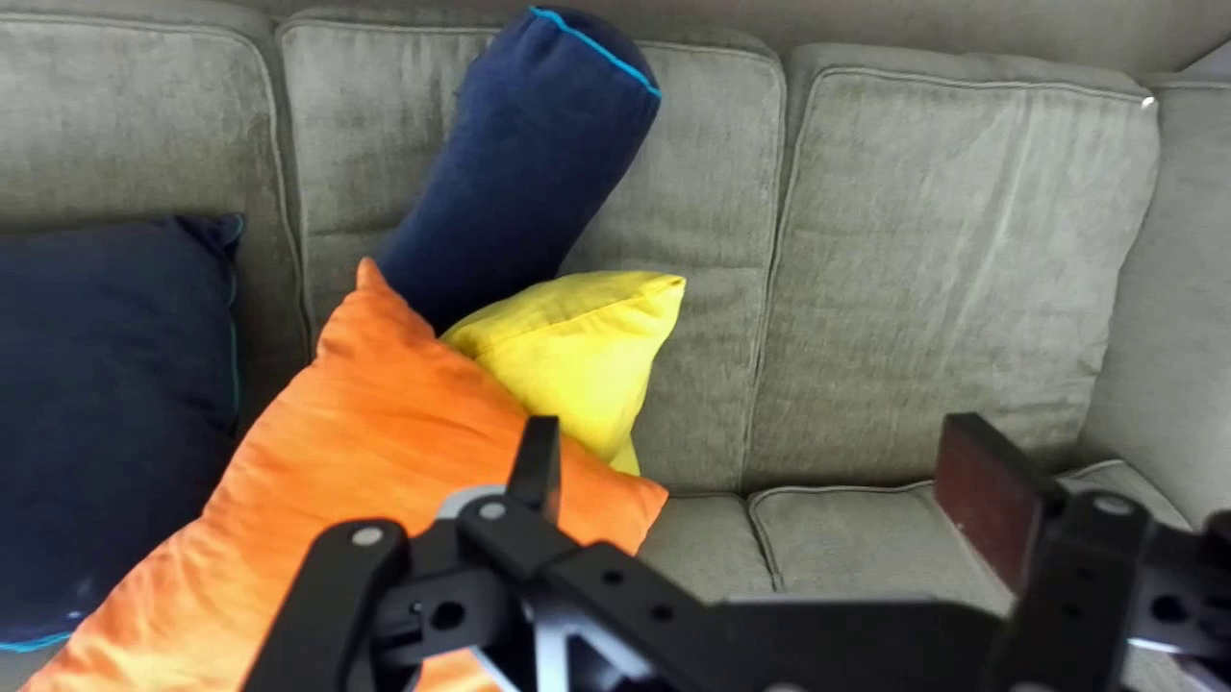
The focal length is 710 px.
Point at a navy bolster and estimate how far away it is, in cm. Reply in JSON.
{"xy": [529, 164], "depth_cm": 65.0}
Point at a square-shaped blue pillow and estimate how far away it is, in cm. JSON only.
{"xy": [106, 405], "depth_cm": 59.1}
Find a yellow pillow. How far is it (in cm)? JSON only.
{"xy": [577, 347], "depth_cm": 64.9}
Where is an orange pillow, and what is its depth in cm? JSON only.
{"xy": [365, 432], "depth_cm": 52.7}
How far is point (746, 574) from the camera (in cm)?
88.1
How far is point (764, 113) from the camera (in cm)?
83.2
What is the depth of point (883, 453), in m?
1.03
